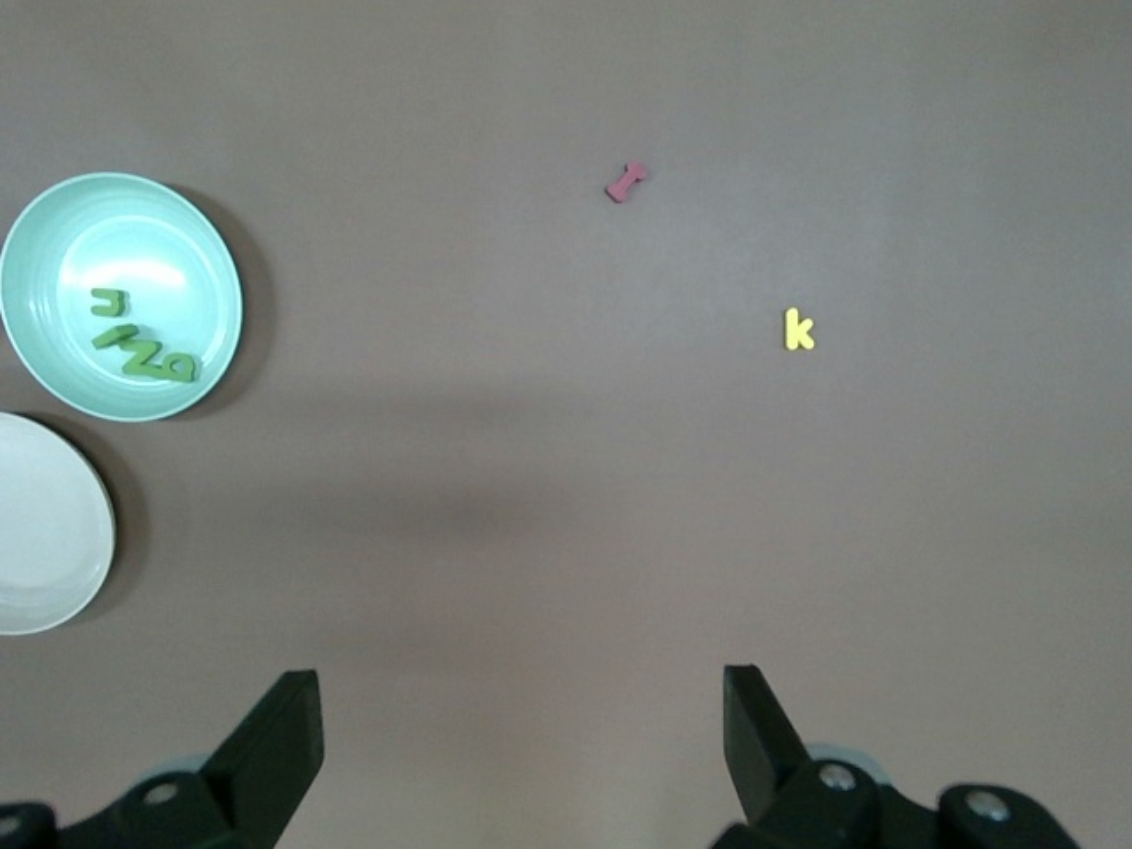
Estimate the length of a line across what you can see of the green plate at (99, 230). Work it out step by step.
Physical span ~ 19.8 cm
Edges: (121, 174), (121, 420)
Span in pixels = 420 - 174 = 246 px
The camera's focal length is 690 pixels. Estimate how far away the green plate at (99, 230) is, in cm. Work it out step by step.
Distance from the camera = focal length * physical span / span in pixels = 690 * 19.8 / 246 = 55.5 cm
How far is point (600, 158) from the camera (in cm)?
55.0
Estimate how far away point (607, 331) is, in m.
0.57
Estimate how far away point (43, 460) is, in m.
0.59
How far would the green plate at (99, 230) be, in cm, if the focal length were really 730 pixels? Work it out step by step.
Distance from the camera = focal length * physical span / span in pixels = 730 * 19.8 / 246 = 58.8 cm
